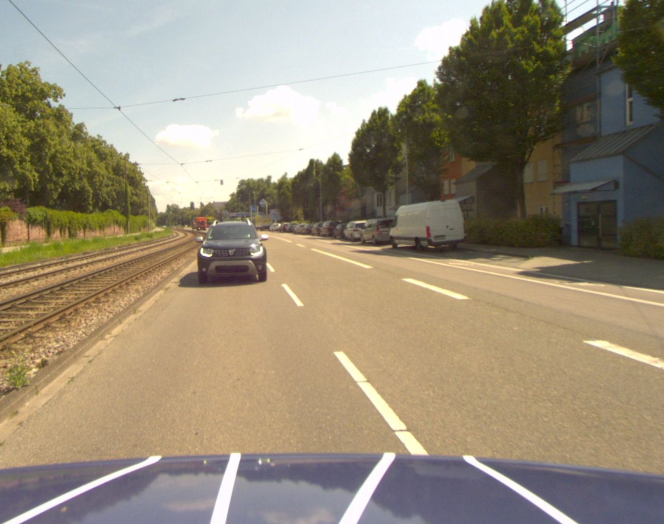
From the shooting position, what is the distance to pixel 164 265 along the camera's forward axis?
1776 cm

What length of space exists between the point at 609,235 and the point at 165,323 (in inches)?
794

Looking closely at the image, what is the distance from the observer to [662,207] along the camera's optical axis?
21.1 metres

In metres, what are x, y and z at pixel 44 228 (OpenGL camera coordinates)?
(-23.51, 2.61, -32.91)

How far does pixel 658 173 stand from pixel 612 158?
159 cm

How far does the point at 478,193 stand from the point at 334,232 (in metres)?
18.4

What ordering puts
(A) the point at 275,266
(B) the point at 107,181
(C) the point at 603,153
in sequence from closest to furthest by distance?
(A) the point at 275,266 → (C) the point at 603,153 → (B) the point at 107,181

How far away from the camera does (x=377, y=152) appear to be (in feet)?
152

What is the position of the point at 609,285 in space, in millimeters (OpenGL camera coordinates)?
(6965, -547, -13862)

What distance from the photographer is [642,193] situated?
20.9 meters

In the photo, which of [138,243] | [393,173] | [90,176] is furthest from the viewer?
[90,176]

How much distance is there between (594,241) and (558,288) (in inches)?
491

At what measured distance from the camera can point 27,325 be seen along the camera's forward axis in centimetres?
723

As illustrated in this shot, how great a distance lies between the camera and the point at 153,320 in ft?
25.0

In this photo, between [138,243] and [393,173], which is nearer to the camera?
[138,243]

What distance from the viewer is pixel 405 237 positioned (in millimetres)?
27840

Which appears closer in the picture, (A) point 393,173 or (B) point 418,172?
(B) point 418,172

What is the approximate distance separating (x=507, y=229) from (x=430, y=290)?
1604 cm

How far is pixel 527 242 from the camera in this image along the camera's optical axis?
24.4 metres

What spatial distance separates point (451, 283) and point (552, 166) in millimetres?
19776

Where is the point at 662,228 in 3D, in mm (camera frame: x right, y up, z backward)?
(10412, 1202, -17574)

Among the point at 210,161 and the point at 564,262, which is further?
the point at 210,161

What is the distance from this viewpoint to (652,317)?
29.1ft
